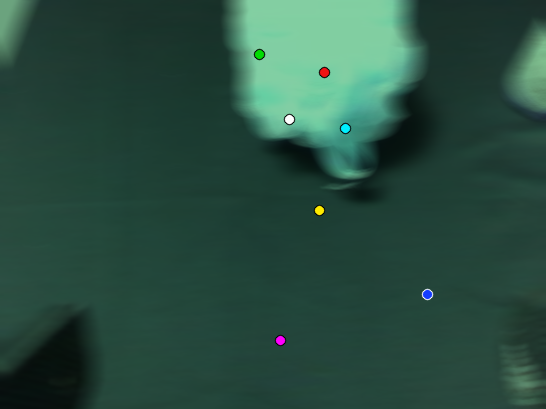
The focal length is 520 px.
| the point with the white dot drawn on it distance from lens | 38.7 centimetres |
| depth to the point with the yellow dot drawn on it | 39.9 centimetres |
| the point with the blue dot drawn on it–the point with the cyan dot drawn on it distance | 13.2 centimetres |
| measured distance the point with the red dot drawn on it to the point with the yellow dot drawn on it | 10.3 centimetres |
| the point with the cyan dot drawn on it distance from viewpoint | 37.9 centimetres |
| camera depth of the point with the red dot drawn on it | 37.2 centimetres |
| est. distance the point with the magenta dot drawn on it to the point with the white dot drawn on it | 15.9 centimetres |
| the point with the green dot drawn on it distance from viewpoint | 38.7 centimetres |
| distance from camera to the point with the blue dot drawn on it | 36.5 centimetres |
